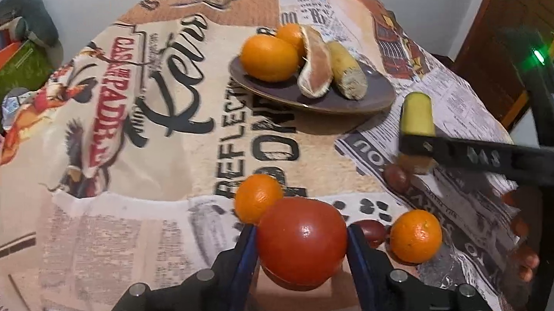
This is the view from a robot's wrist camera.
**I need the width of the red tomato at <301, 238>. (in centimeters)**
About 4.5 centimeters.

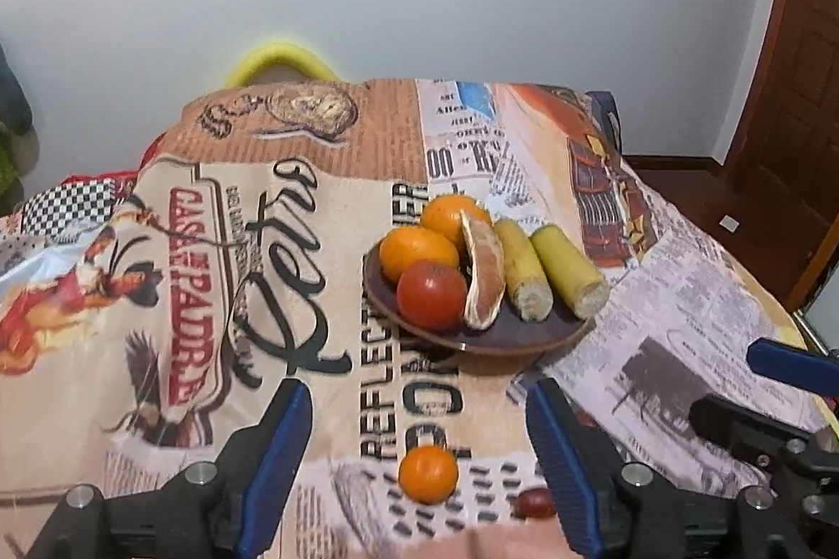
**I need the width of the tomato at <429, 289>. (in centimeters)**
About 4.7 centimeters.

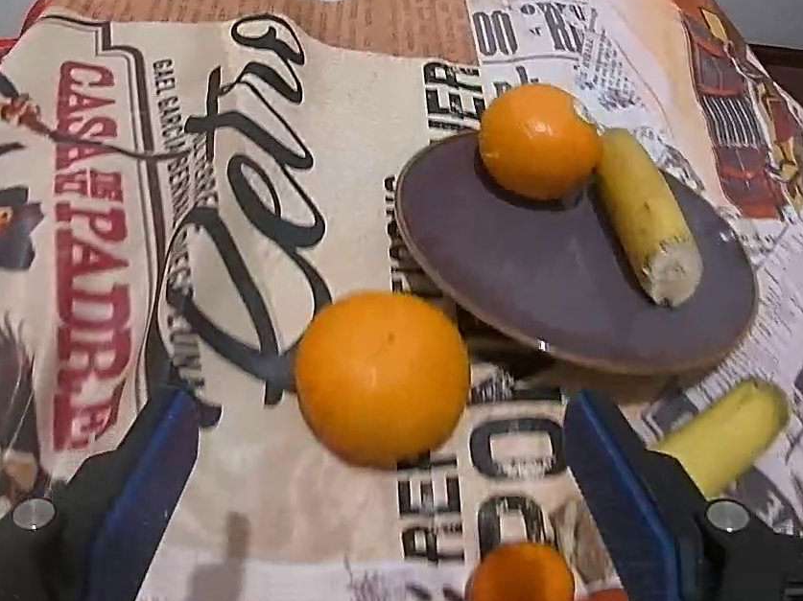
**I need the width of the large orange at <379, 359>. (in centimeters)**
About 6.1 centimeters.

